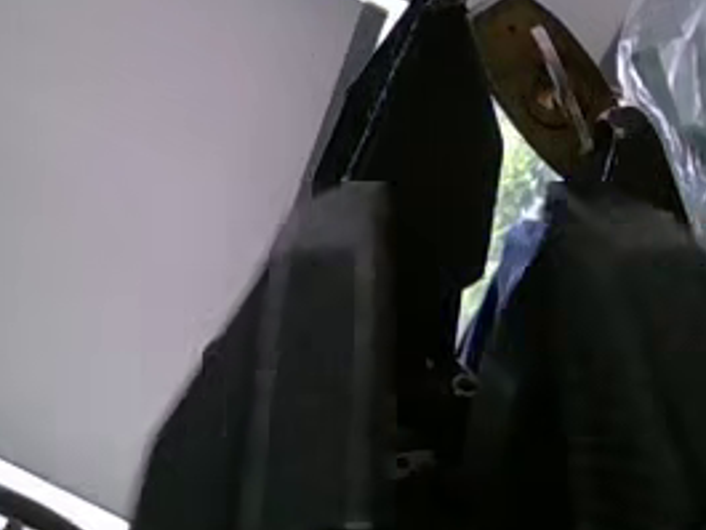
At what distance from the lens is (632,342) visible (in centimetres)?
7.0

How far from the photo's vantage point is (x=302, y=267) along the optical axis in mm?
79

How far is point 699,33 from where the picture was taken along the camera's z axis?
0.561 metres

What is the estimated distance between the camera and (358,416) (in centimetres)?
6.7

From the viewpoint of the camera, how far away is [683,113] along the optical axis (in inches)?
22.11

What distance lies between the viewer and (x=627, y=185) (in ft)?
0.363

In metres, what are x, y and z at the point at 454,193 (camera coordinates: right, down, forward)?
(0.012, -0.008, 0.119)

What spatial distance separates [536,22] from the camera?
11.7 cm

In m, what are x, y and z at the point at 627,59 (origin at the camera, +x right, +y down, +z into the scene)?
(0.161, -0.120, 0.599)

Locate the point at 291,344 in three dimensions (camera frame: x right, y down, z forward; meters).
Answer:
(-0.004, 0.005, 0.072)

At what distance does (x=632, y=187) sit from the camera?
11.0cm

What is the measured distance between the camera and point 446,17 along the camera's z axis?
0.355 feet
